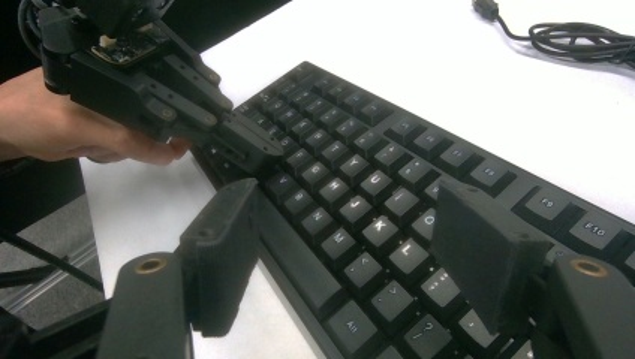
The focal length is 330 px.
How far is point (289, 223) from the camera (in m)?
0.186
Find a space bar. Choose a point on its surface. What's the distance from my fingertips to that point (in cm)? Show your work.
Where the fingertips would meet: pixel (342, 198), depth ≈ 11.2 cm
Space bar: pixel (322, 293), depth ≈ 14.8 cm
Forward = object depth − fingertip depth = 14.8 − 11.2 = 3.6 cm
Right of the fingertips ≈ -0.6 cm
Down from the fingertips ≈ 4.6 cm
Straight-line distance = √(forward² + right² + down²) = √(3.6² + (-0.6)² + 4.6²) = 5.9 cm
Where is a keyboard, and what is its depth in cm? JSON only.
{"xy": [376, 298], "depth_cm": 13.8}
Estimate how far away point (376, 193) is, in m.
0.172
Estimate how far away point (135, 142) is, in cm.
19.2
